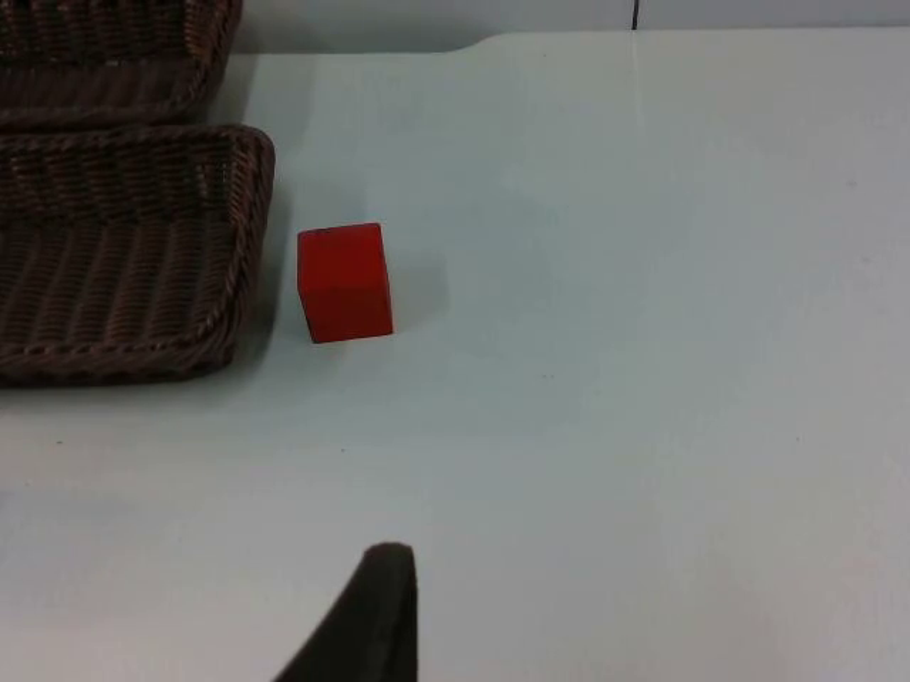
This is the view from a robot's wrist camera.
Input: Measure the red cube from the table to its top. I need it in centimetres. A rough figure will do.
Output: Approximately 5 centimetres.
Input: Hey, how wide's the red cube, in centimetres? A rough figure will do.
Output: Approximately 5 centimetres.
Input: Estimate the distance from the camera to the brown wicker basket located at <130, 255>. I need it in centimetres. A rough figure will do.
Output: Approximately 56 centimetres.
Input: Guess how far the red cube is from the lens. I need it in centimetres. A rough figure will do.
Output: Approximately 48 centimetres.
